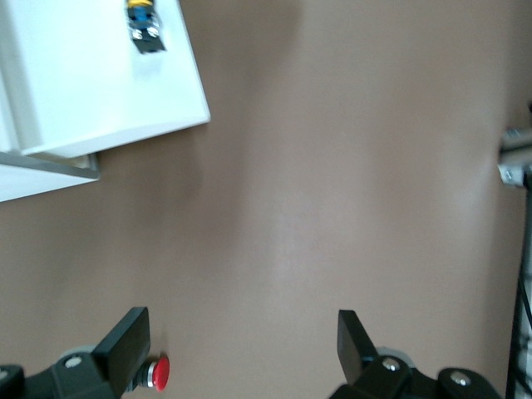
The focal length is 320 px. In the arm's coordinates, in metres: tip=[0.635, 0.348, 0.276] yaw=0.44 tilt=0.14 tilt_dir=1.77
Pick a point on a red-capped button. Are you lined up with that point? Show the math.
Red-capped button: at (157, 372)
Where the gripper would land: (251, 249)
Gap right in the picture ≈ -0.122 m
Gap up in the picture ≈ -0.151 m
Picture right, in the arm's axes = (cos(yaw), sin(yaw)) = (cos(0.44), sin(0.44)) = (0.905, 0.426)
Picture up, in the arm's axes = (-sin(yaw), cos(yaw)) = (-0.426, 0.905)
Move = gap right × picture right + gap up × picture up = -0.122 × (0.905, 0.426) + (-0.151) × (-0.426, 0.905) = (-0.046, -0.189) m
New position = tip + move = (0.635, 0.348) + (-0.046, -0.189) = (0.589, 0.159) m
Length of the move = √((-0.046)² + (-0.189)²) = 0.195 m
Lined up (within 0.02 m)? 0.195 ≥ 0.02, so no
